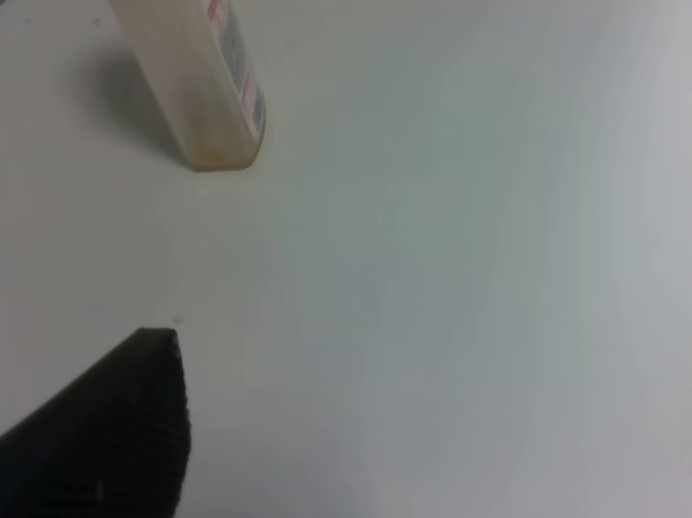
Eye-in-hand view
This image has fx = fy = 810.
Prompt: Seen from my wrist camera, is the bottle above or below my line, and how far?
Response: 7 mm up

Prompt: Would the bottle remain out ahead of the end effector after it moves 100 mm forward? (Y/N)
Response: Y

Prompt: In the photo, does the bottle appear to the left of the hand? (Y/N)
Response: Y

